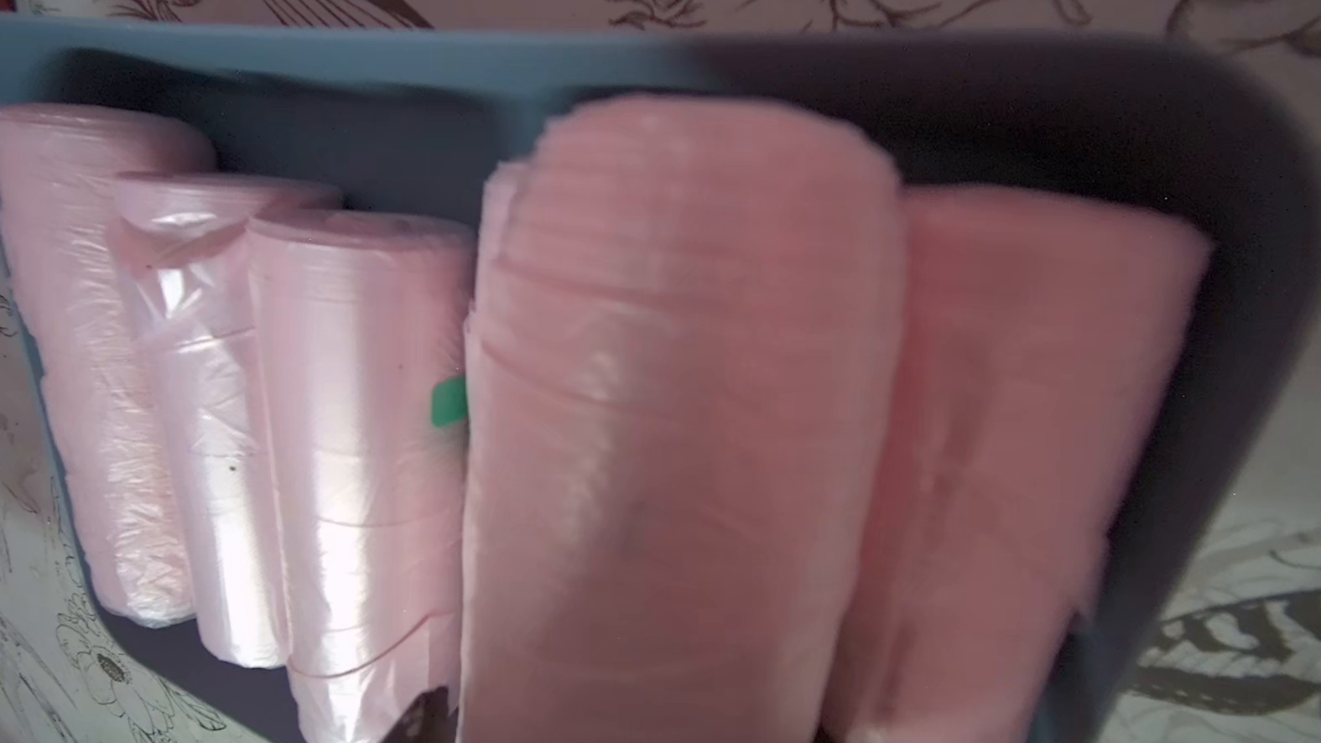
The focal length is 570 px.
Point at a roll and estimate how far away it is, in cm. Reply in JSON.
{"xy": [60, 149], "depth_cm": 13.3}
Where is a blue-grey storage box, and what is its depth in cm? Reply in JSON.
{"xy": [391, 114], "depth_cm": 14.4}
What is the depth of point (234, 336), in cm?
12.7
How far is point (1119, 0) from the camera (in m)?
0.089
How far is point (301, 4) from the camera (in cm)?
14.9
